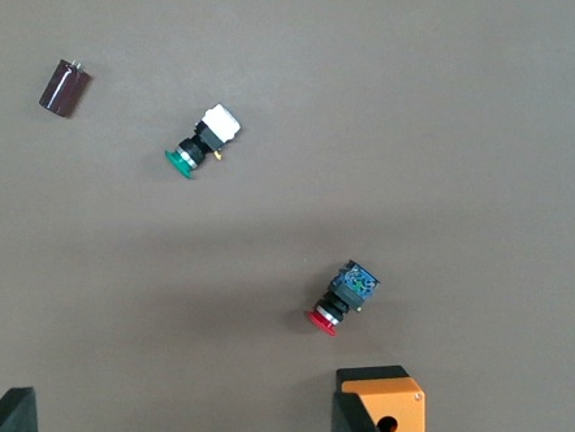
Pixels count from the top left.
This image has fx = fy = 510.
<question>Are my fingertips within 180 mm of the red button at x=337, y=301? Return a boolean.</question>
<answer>false</answer>
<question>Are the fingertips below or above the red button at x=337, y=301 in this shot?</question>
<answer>below</answer>
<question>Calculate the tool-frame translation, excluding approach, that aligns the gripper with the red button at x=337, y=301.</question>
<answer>right: 137 mm and down: 70 mm</answer>
